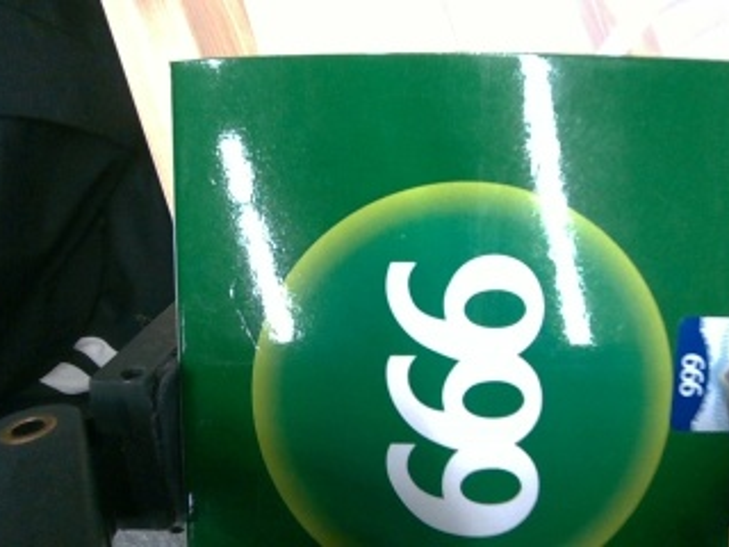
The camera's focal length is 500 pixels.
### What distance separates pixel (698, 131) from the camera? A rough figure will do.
roughly 62 millimetres

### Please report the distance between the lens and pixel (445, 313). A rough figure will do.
roughly 65 millimetres

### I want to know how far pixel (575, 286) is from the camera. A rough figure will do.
roughly 64 millimetres

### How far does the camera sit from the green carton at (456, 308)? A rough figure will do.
roughly 65 millimetres

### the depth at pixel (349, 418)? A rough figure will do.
roughly 67 millimetres

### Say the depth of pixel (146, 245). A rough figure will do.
roughly 317 millimetres

